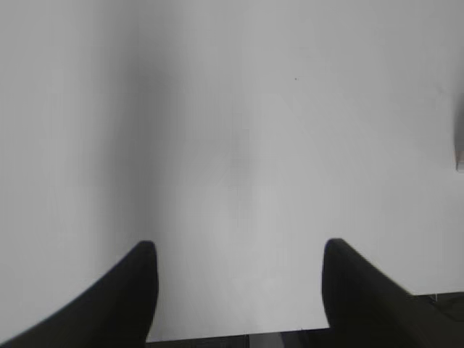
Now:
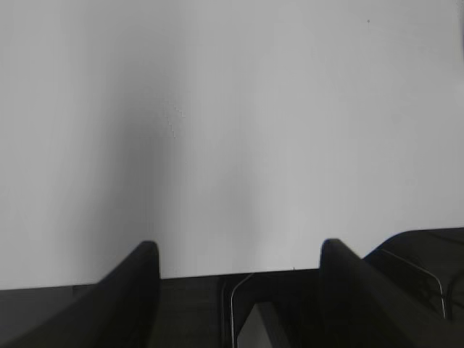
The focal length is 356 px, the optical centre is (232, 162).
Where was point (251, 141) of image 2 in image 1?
[269, 231]
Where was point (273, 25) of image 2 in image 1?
[288, 129]
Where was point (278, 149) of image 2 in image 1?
[292, 237]
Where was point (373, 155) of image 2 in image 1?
[370, 240]
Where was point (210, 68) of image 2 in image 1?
[234, 169]
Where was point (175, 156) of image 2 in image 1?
[207, 244]
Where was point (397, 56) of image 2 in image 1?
[394, 154]
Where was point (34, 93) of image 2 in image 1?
[90, 195]
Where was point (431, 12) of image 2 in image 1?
[427, 113]
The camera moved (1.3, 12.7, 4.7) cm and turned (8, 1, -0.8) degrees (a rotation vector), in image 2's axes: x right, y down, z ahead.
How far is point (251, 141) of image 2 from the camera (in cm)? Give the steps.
Same point in image 1: (269, 231)
Lens distortion: small
Corrected for the turn = (269, 231) rotated by (-8, -1, 0.8) degrees = (263, 285)
Disparity in y = 285 - 141 = 144 px
Pixels from centre = 285 - 162 = 123 px
Depth = (focal length * move down - pixels from centre * move ahead) / disparity = (356 * 12.7 - 123 * 4.7) / 144 = (4521.2 - 578.1) / 144 = 3943.1 / 144 = 27.4 cm
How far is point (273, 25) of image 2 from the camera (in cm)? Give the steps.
Same point in image 1: (288, 129)
Lens distortion: small
Corrected for the turn = (288, 129) rotated by (-8, -1, 0.8) degrees = (282, 180)
Disparity in y = 180 - 25 = 155 px
Pixels from centre = 180 - 162 = 18 px
Depth = (focal length * move down - pixels from centre * move ahead) / disparity = (356 * 12.7 - 18 * 4.7) / 155 = (4521.2 - 84.6) / 155 = 4436.6 / 155 = 28.6 cm
